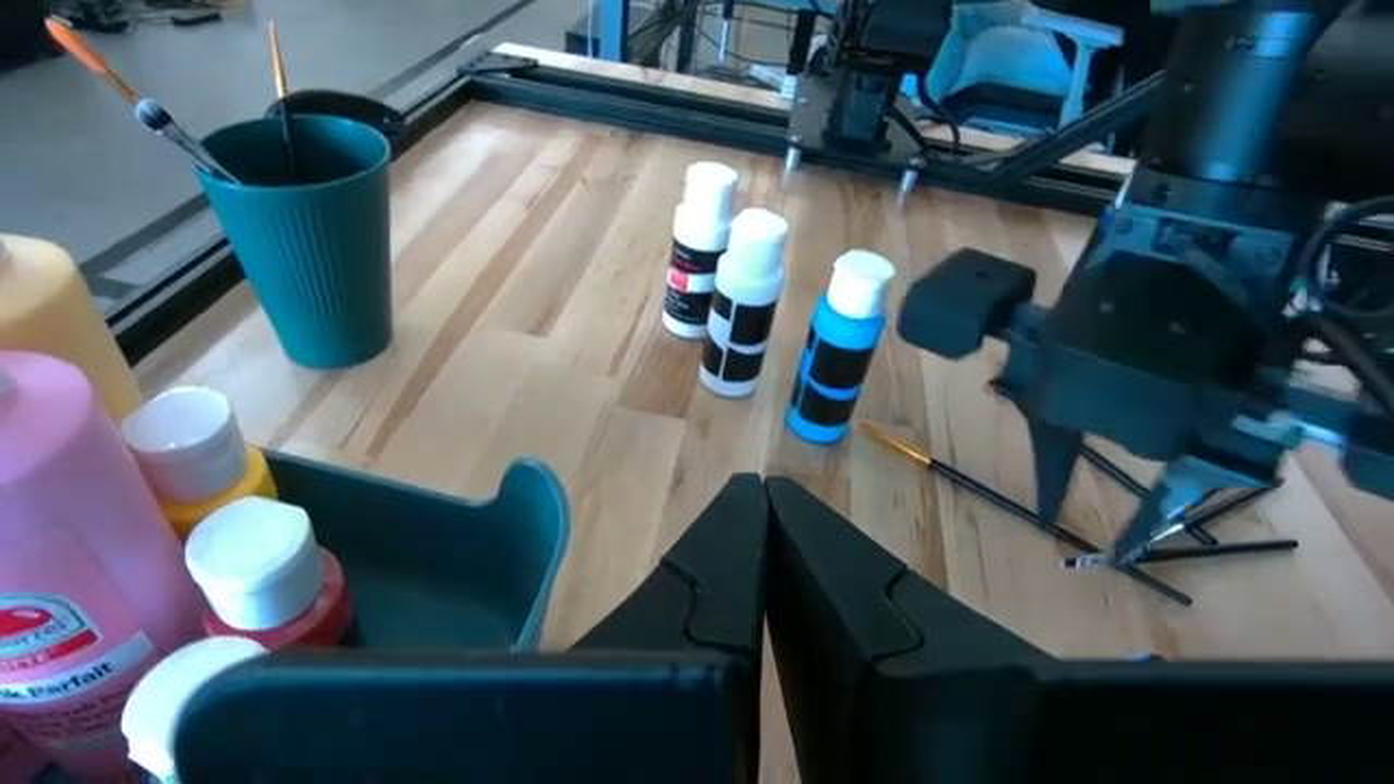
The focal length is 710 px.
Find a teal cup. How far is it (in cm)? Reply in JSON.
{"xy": [301, 216], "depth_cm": 29.9}
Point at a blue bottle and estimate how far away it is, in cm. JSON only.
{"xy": [850, 314], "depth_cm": 32.3}
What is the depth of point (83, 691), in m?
0.167
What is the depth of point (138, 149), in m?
2.261
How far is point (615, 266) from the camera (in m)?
0.478
